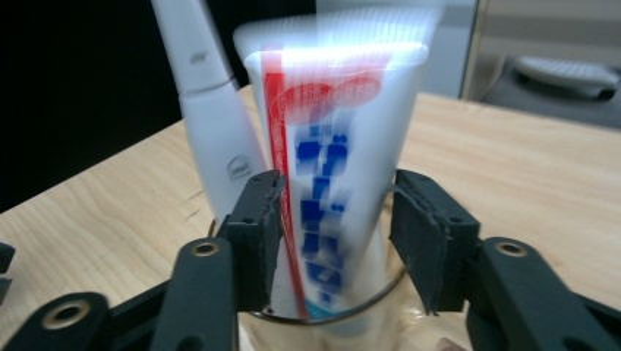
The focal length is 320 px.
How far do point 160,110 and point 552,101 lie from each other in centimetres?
175.6

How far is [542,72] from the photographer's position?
1.53 m

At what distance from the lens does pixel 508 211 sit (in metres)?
0.24

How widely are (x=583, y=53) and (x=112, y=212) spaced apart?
136.7 cm

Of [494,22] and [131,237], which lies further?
[494,22]

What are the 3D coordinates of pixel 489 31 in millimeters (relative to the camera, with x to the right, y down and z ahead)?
(651, -522, 1144)

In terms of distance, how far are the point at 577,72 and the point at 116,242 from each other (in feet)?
6.26

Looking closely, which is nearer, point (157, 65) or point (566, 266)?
point (566, 266)

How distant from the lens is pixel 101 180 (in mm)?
335

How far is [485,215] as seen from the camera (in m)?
0.24

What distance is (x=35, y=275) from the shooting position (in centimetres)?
24.6

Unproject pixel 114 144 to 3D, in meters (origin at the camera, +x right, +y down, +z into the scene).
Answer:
(-0.717, -0.115, 1.165)

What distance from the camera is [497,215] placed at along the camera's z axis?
0.24m

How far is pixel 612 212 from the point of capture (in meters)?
0.23

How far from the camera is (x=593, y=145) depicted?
0.29 m

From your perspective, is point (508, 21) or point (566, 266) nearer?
point (566, 266)
